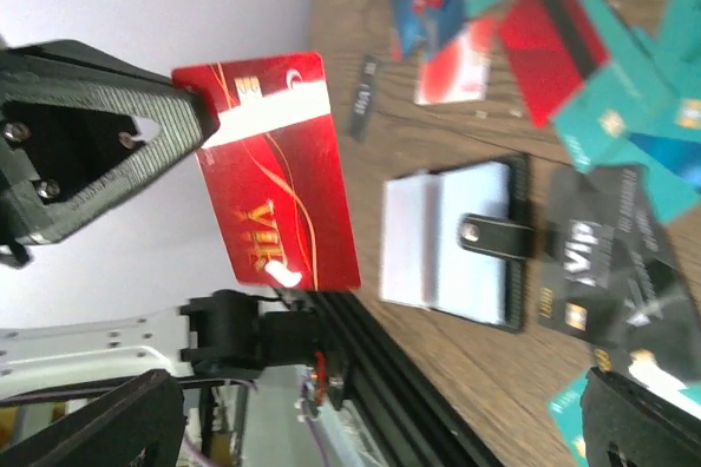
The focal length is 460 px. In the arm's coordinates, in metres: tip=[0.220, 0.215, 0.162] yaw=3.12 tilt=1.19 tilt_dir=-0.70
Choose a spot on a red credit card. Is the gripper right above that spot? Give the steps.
Red credit card: at (272, 165)
Going straight down, the gripper lands: right of the picture
Gap right in the picture ≈ -0.057 m
Gap up in the picture ≈ 0.066 m
Picture right, in the arm's axes = (cos(yaw), sin(yaw)) = (cos(3.12), sin(3.12)) = (-1.000, 0.022)
Picture up, in the arm's axes = (-sin(yaw), cos(yaw)) = (-0.022, -1.000)
Move = gap right · picture right + gap up · picture up = -0.057 · (-1.000, 0.022) + 0.066 · (-0.022, -1.000) = (0.056, -0.067) m
Goal = tip + move = (0.220, 0.215) + (0.056, -0.067) = (0.276, 0.148) m
Length of the move = √(0.056² + (-0.067)²) = 0.087 m
Lined up (within 0.02 m)? 0.087 ≥ 0.02, so no
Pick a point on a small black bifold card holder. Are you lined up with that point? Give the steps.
Small black bifold card holder: at (504, 239)
Going straight down, the gripper lands: right of the picture
Gap right in the picture ≈ -0.103 m
Gap up in the picture ≈ 0.059 m
Picture right, in the arm's axes = (cos(yaw), sin(yaw)) = (cos(3.12), sin(3.12)) = (-1.000, 0.022)
Picture up, in the arm's axes = (-sin(yaw), cos(yaw)) = (-0.022, -1.000)
Move = gap right · picture right + gap up · picture up = -0.103 · (-1.000, 0.022) + 0.059 · (-0.022, -1.000) = (0.102, -0.061) m
Goal = tip + move = (0.220, 0.215) + (0.102, -0.061) = (0.322, 0.154) m
Length of the move = √(0.102² + (-0.061)²) = 0.119 m
Lined up (within 0.02 m)? 0.119 ≥ 0.02, so no
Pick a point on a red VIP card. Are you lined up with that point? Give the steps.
Red VIP card: at (555, 48)
Going straight down, the gripper lands: right of the picture
Gap right in the picture ≈ -0.072 m
Gap up in the picture ≈ 0.161 m
Picture right, in the arm's axes = (cos(yaw), sin(yaw)) = (cos(3.12), sin(3.12)) = (-1.000, 0.022)
Picture up, in the arm's axes = (-sin(yaw), cos(yaw)) = (-0.022, -1.000)
Move = gap right · picture right + gap up · picture up = -0.072 · (-1.000, 0.022) + 0.161 · (-0.022, -1.000) = (0.068, -0.163) m
Goal = tip + move = (0.220, 0.215) + (0.068, -0.163) = (0.288, 0.052) m
Length of the move = √(0.068² + (-0.163)²) = 0.177 m
Lined up (within 0.02 m)? 0.177 ≥ 0.02, so no
